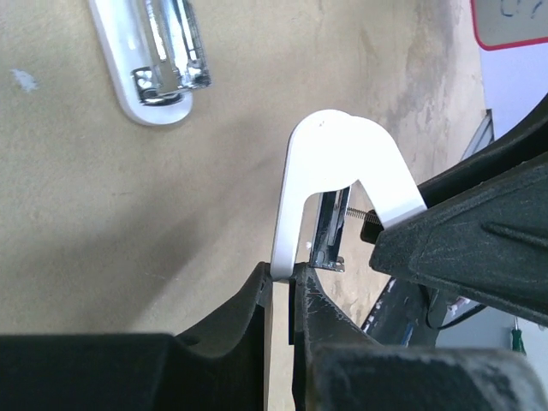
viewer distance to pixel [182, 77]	13.2 cm
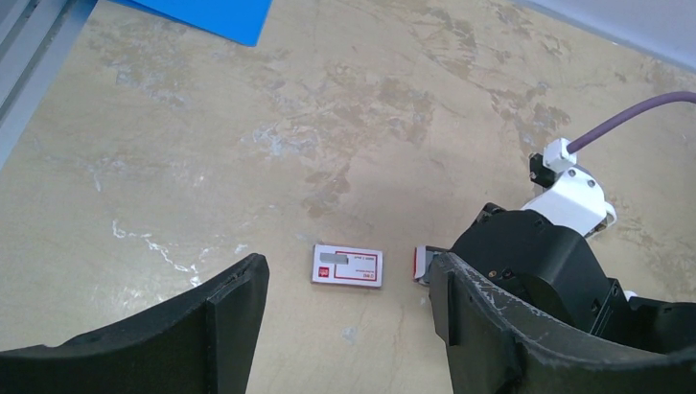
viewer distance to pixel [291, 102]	47.0 cm
